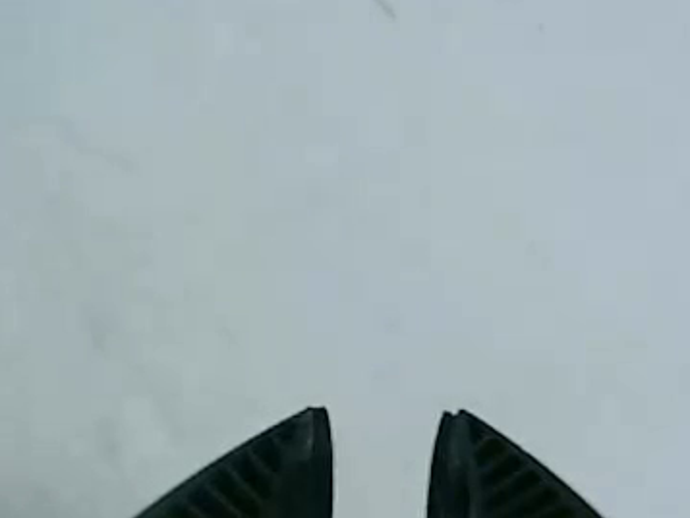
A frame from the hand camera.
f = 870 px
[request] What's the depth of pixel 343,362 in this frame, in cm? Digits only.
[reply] 27.3
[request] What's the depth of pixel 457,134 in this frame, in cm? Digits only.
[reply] 30.7
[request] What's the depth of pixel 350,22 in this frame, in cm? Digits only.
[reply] 32.3
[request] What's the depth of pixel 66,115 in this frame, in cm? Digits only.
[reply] 30.3
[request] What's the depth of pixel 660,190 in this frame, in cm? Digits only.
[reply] 30.1
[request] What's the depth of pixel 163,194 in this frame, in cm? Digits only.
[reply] 29.3
